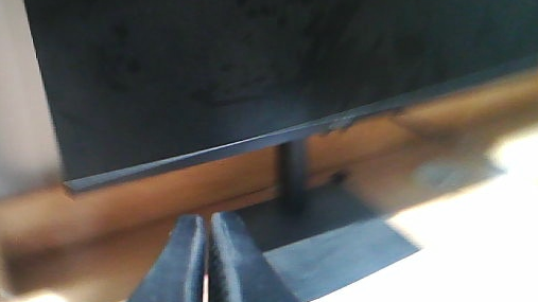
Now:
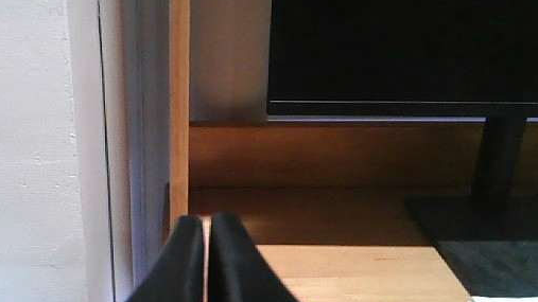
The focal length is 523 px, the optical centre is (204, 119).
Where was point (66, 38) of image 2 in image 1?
out of view
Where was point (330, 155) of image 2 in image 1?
[149, 192]
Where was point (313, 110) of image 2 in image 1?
[112, 179]
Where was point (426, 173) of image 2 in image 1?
[238, 184]
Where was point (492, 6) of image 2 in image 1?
[248, 50]
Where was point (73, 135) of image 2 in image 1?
out of view
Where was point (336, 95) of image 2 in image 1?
[131, 160]
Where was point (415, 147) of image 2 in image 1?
[223, 164]
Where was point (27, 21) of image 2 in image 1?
out of view
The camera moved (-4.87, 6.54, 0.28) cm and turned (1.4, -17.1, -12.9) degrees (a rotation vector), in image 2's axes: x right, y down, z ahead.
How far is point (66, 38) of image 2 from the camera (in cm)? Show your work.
Match in image 1: out of view, so can't triangulate
Estimated depth ≈ 36.4 cm
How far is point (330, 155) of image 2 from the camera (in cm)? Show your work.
Match in image 1: (149, 192)
Lens distortion: small
Without the rotation = (149, 192) rotated by (-1.4, 17.1, 12.9) degrees = (289, 209)
Parallax in y = 209 - 155 = 54 px
Pixels from centre = 209 - 119 = 90 px
Depth = (focal length × move down - pixels from centre × move ahead) / parallax = (523 × 6.54 - 90 × 0.28) / 54 = (3420.42 - 25.2) / 54 = 3395.22 / 54 = 62.9 cm
